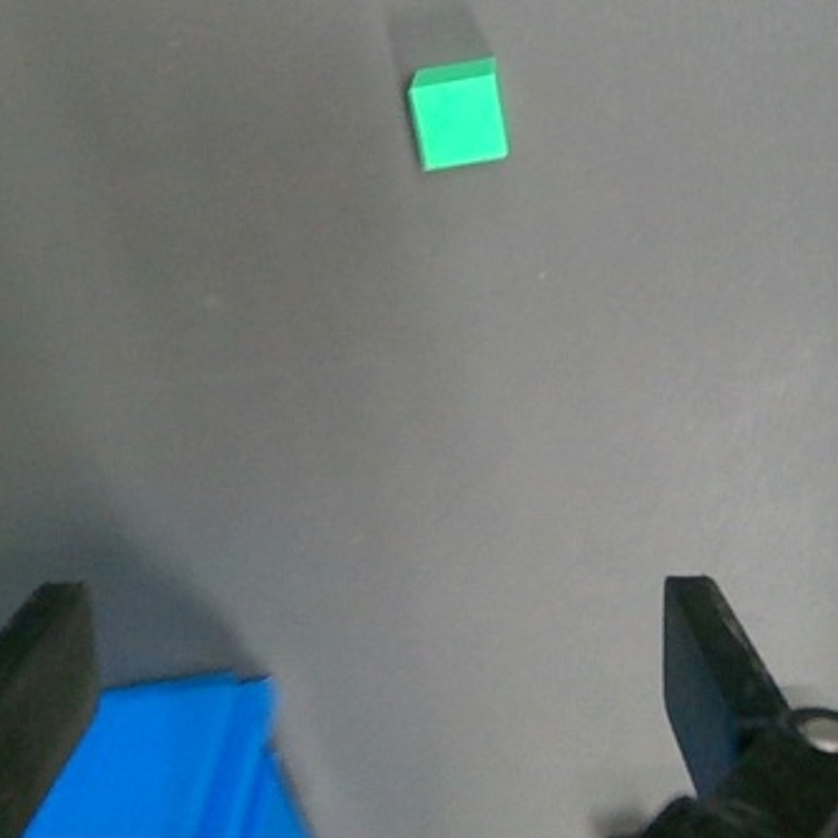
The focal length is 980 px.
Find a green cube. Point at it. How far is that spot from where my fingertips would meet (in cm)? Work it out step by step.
Where the fingertips would meet: at (382, 643), depth ~ 16.4 cm
Green cube: at (454, 99), depth ~ 40.9 cm
Forward = object depth - fingertip depth = 40.9 - 16.4 = 24.5 cm
Right of the fingertips ~ 1.5 cm
Down from the fingertips ~ -13.6 cm
Total distance = sqrt(forward**2 + right**2 + down**2) = sqrt(24.5**2 + 1.5**2 + (-13.6)**2) = 28.1 cm
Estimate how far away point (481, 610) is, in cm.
54.3
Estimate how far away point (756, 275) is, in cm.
45.4
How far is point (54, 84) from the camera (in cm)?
43.3
